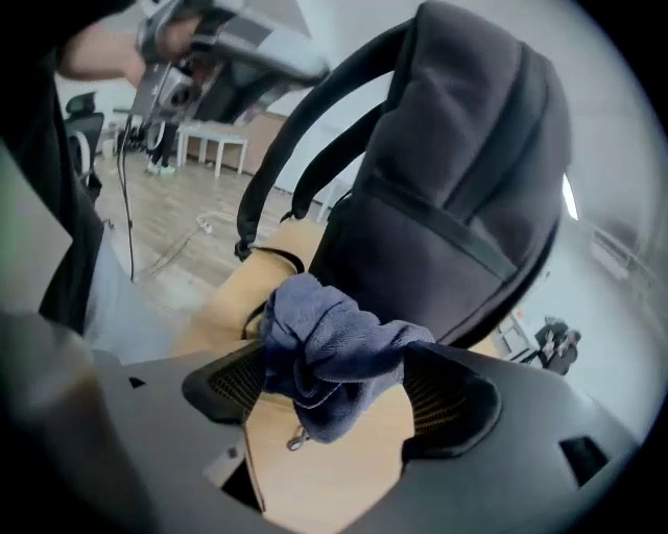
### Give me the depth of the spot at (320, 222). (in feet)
8.4 feet.

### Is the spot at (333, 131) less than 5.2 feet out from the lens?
No.

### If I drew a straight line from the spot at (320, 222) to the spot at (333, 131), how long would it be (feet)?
5.5 feet.

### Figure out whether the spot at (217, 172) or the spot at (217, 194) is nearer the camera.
The spot at (217, 194).

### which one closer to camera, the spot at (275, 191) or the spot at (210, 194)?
The spot at (210, 194).

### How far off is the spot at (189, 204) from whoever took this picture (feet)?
4.6 feet.

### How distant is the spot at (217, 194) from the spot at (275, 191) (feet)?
3.9 feet.

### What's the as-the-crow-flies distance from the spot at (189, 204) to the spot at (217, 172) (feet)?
4.6 feet.

